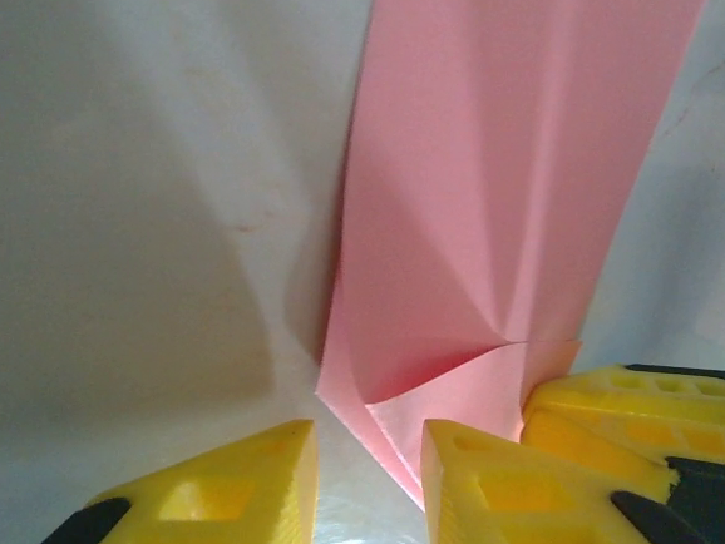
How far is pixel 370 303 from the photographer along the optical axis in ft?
0.315

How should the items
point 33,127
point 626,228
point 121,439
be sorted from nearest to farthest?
1. point 33,127
2. point 121,439
3. point 626,228

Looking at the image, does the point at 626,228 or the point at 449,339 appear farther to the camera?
the point at 626,228

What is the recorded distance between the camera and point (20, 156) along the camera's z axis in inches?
2.14

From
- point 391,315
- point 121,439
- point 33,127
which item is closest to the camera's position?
point 33,127

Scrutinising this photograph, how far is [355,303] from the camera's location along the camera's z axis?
3.69 inches

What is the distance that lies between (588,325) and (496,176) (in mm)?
81

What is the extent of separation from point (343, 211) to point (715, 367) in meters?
0.301

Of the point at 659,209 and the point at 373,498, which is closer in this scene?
the point at 373,498

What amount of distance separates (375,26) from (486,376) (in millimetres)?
93

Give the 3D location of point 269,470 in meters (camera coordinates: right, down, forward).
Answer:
(-0.013, 0.029, 0.071)

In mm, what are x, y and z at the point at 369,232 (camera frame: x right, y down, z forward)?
(1, -7, 89)

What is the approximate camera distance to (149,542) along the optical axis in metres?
0.058

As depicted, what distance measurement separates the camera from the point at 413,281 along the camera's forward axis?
10.1 cm

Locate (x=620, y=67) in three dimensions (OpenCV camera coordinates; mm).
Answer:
(63, -50, 119)

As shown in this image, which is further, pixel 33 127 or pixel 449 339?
pixel 449 339

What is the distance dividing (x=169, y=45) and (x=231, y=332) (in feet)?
0.140

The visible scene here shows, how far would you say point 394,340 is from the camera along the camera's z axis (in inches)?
4.10

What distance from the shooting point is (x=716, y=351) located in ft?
0.912

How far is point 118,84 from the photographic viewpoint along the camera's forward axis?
5.8 centimetres

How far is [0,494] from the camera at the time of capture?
67 mm

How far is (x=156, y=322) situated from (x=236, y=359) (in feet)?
0.051

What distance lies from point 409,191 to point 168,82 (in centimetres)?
4.6
